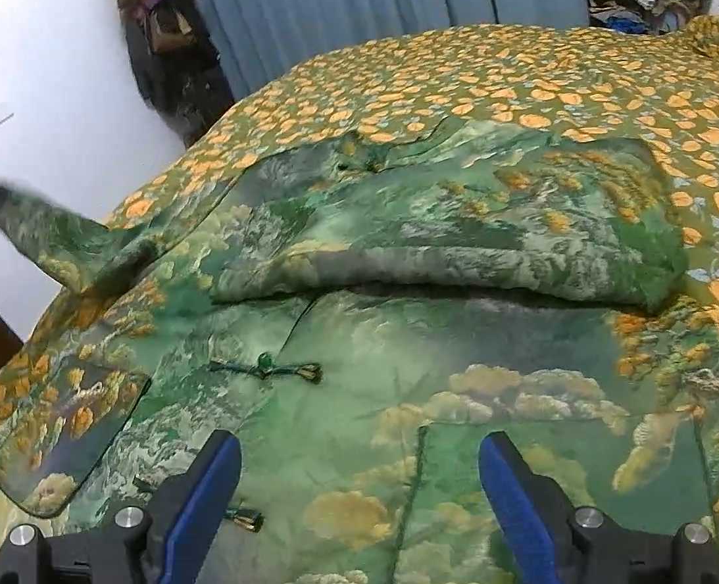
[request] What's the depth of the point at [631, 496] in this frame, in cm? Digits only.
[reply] 11.5
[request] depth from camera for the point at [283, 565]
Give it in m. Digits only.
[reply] 0.135
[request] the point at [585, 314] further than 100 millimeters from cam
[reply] yep
